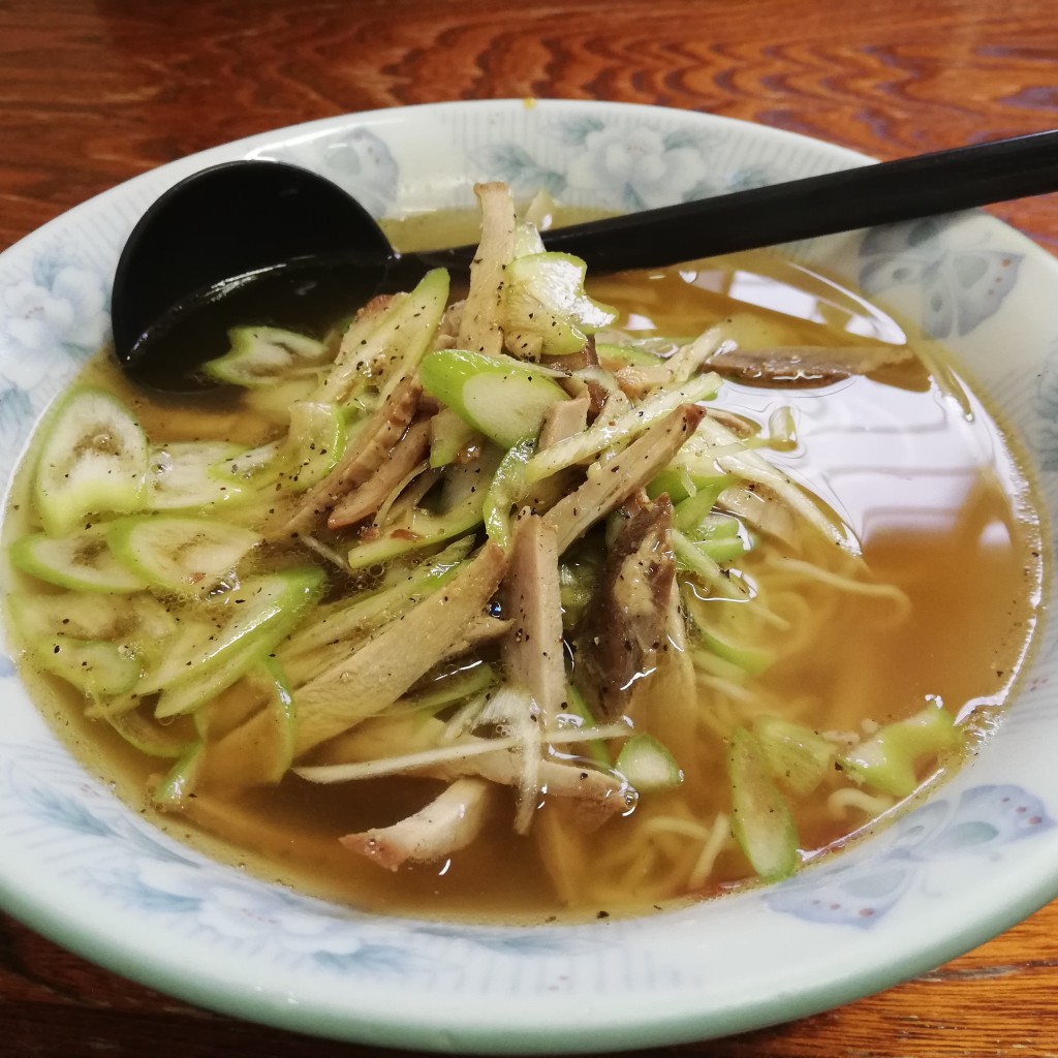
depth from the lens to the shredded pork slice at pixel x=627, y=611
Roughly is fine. Approximately 237 millimetres.
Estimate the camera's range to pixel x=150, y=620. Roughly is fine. Estimated at 247 millimetres.
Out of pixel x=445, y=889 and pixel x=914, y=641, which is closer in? I'd say pixel x=445, y=889.
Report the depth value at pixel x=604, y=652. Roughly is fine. I'd estimate 241 millimetres.
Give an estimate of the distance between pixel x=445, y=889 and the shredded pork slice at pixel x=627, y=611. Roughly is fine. 58 millimetres
